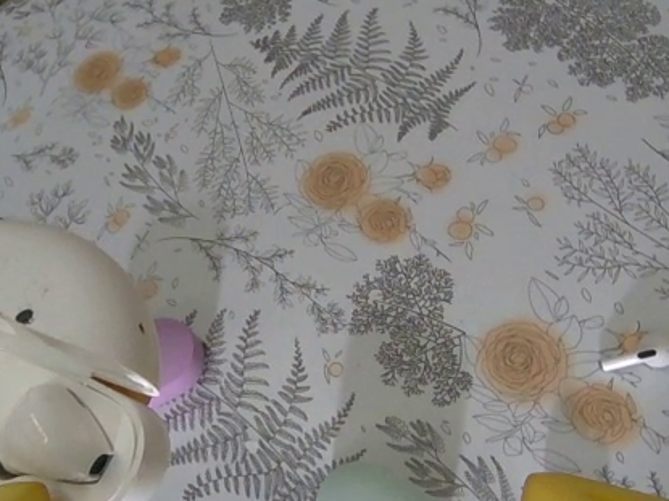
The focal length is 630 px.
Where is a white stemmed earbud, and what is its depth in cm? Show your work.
Location: (52, 438)
Opposite edges: (1, 428), (109, 438)
Apparent size = √((109 - 1)² + (438 - 428)²) = 108 px
True size ≈ 1.7 cm
Depth = focal length · true size / apparent size = 630 · 1.7 / 108 = 9.9 cm
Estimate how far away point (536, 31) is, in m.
0.392
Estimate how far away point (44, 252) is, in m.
0.090
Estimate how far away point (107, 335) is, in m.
0.086
